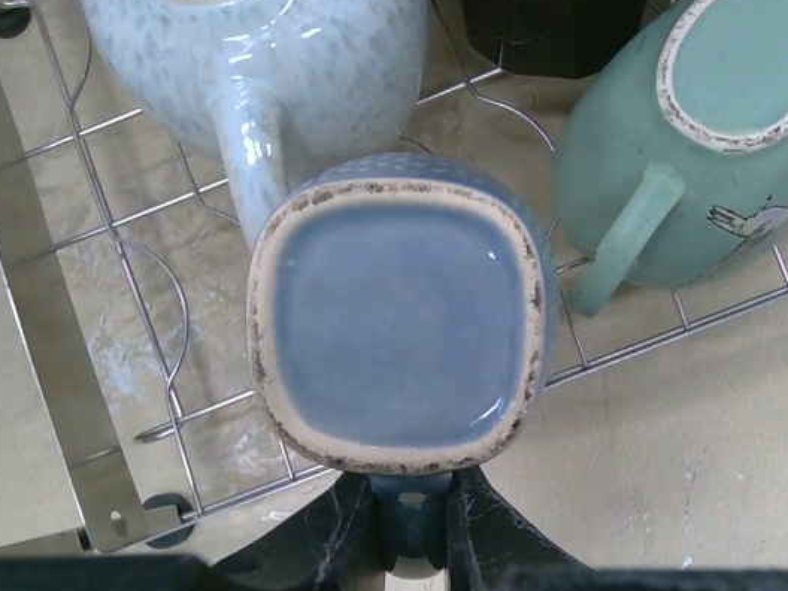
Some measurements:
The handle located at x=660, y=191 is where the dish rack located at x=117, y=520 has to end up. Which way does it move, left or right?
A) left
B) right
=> B) right
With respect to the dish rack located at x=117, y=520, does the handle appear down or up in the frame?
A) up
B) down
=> A) up
